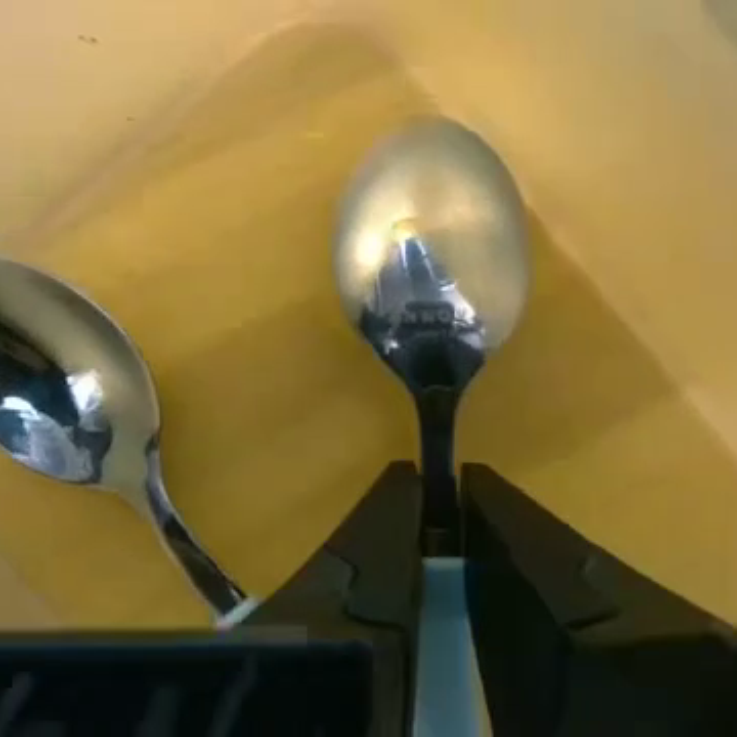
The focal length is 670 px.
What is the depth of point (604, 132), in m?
0.107
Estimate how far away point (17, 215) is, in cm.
11.3
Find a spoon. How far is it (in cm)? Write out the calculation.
Position in the image: (37, 365)
Opposite edges: (53, 478), (150, 381)
Size in the image = √((150 - 53)² + (478 - 381)²) = 137 px
Physical size ≈ 2.2 cm
Distance = focal length × physical size / size in the image = 670 × 2.2 / 137 = 10.8 cm
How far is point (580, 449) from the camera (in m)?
0.111
